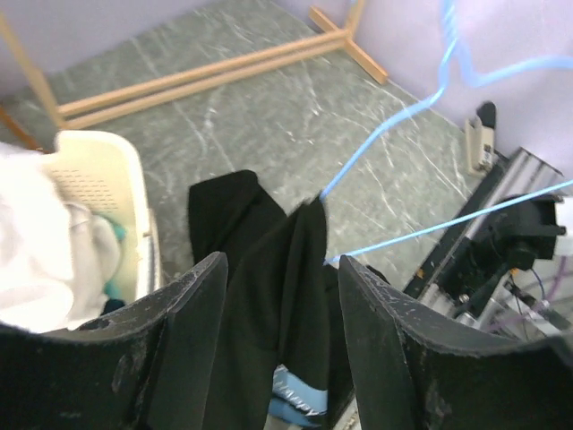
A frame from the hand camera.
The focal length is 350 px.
<question>I want to know how far the spot at pixel (303, 66) is from the camera. In millimetres, please. A rough figure will do. Reply in plain English.</question>
<answer>Looks like 739 millimetres.</answer>
<question>Depth to the spot at pixel (378, 29), please. In millimetres, please. A rough figure will do. Reply in plain English.</question>
<answer>The spot at pixel (378, 29) sits about 744 millimetres away.</answer>
<question>Find which of the spot at pixel (478, 40) and the spot at pixel (127, 211) lies farther from the camera. Reply in plain English.</question>
<answer>That would be the spot at pixel (478, 40).</answer>
<question>What's the extra depth of the spot at pixel (189, 207) beyond the spot at pixel (387, 379) (millimetres)? A rough figure will do. Reply in plain English.</question>
<answer>About 451 millimetres.</answer>
<question>Distance between the spot at pixel (478, 40) and the spot at pixel (303, 66) please
In millimetres, please. A rough figure will do. Reply in plain English.</question>
<answer>Close to 333 millimetres.</answer>
<question>depth from camera for the spot at pixel (303, 133)
In millimetres, please. A rough figure will do. Reply in plain English.</question>
<answer>651 millimetres, roughly.</answer>
<question>Can you measure the spot at pixel (127, 211) to the spot at pixel (189, 207) (millimetres)? A rough figure will do. Reply in plain English.</question>
<answer>Best guess: 92 millimetres.</answer>
